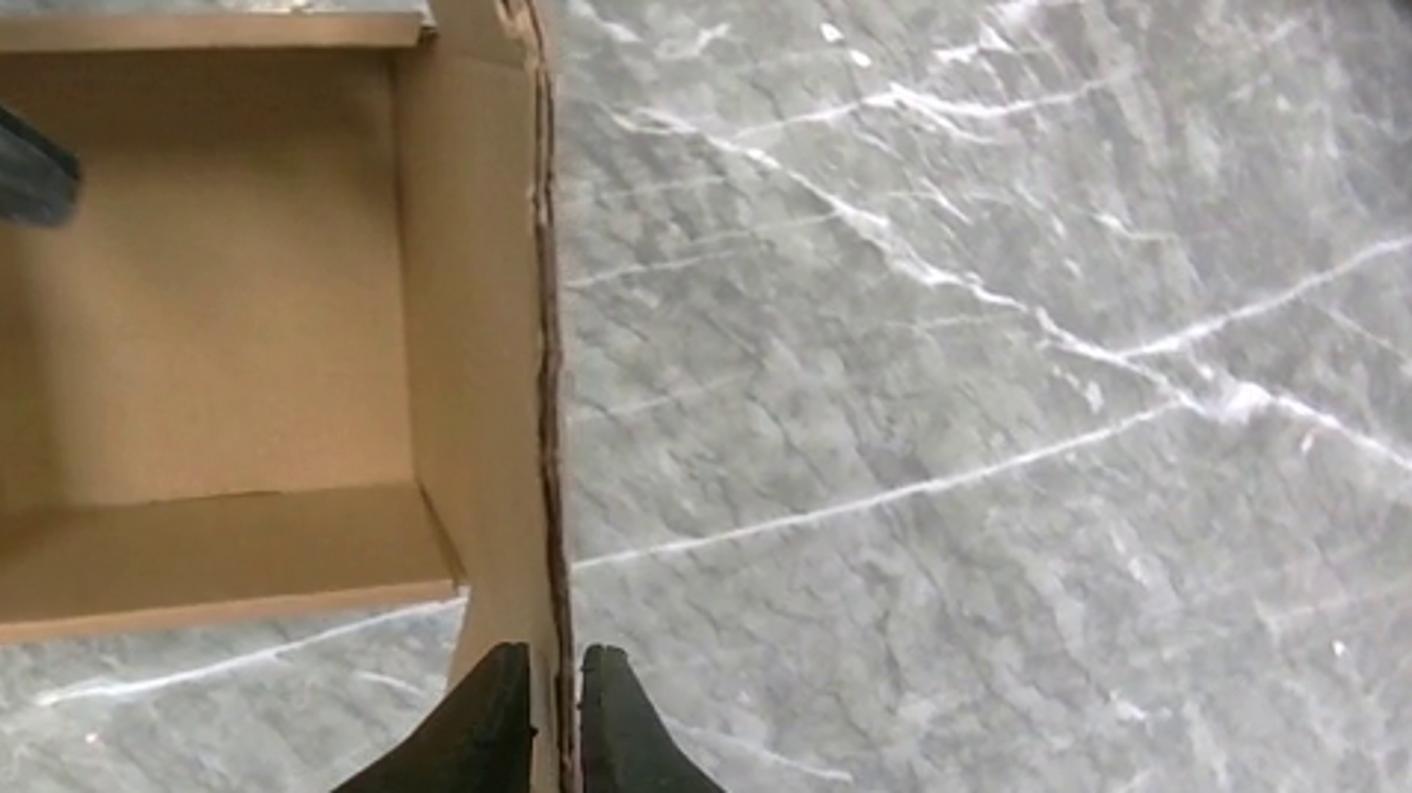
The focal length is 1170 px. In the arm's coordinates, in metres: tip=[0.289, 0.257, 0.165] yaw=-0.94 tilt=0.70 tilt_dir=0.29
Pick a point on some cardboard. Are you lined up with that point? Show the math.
Cardboard: pixel (259, 389)
Going straight down, the gripper lands at: (442, 513)
Offset right in the picture ≈ -0.036 m
Offset up in the picture ≈ 0.023 m
Picture right, in the arm's axes = (cos(yaw), sin(yaw)) = (cos(-0.94), sin(-0.94)) = (0.590, -0.808)
Picture up, in the arm's axes = (-sin(yaw), cos(yaw)) = (0.808, 0.590)
Move = offset right * picture right + offset up * picture up = -0.036 * (0.590, -0.808) + 0.023 * (0.808, 0.590) = (-0.003, 0.043) m
New position = tip + move = (0.289, 0.257) + (-0.003, 0.043) = (0.286, 0.300) m
Distance to move = sqrt((-0.003)^2 + 0.043^2) = 0.043 m
Lined up (within 0.02 m)? 0.043 >= 0.02, so no
